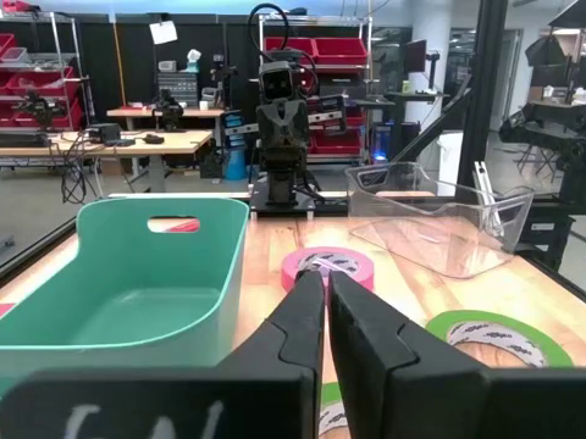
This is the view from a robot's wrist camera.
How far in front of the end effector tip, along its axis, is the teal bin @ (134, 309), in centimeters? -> I'd say 28.7 cm.
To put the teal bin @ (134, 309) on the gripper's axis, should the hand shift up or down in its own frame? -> It's down in the gripper's frame.
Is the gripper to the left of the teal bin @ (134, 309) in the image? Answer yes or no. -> No
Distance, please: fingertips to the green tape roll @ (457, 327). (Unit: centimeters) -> Looks like 32.7 cm.
